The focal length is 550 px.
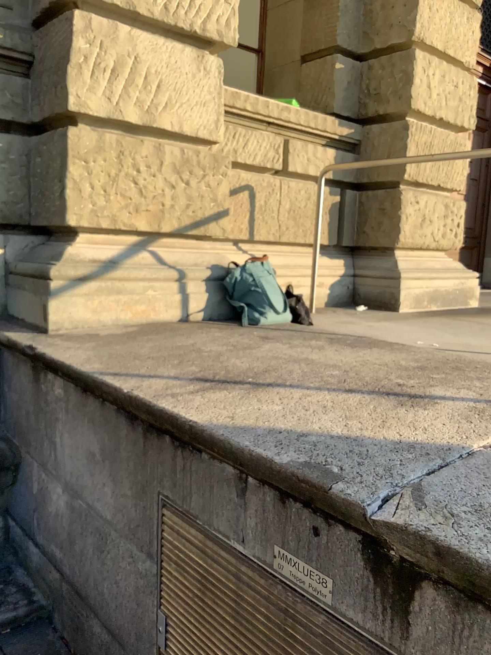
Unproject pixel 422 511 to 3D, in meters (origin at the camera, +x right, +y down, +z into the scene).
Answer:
(0.29, 0.31, 0.90)

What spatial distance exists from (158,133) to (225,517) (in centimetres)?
201

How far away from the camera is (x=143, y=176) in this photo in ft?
9.00

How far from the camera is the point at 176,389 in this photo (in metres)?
1.59

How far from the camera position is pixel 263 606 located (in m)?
1.36

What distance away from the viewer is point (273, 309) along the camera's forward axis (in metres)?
2.90

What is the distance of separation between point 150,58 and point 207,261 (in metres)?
1.06

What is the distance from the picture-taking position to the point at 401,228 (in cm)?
429

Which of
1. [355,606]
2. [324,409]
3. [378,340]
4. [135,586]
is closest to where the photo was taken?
[355,606]

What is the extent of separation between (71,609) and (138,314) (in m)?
1.32

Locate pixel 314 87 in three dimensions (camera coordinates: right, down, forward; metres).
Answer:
(0.57, -1.89, 4.44)

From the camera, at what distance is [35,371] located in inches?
97.4

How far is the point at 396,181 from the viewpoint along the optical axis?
4.29 m

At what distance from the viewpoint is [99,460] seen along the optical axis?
2.03 meters

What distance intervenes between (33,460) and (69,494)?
41 centimetres

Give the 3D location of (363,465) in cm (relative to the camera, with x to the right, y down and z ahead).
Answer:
(23, 28, 107)

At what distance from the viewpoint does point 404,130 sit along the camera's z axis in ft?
14.0

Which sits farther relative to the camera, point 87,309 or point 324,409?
point 87,309

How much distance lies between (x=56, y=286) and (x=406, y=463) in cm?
182

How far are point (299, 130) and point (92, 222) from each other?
2.03 metres

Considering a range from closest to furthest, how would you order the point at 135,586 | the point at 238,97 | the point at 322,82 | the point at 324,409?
the point at 324,409
the point at 135,586
the point at 238,97
the point at 322,82

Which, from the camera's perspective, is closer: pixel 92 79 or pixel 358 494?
pixel 358 494

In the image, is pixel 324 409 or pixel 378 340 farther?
pixel 378 340
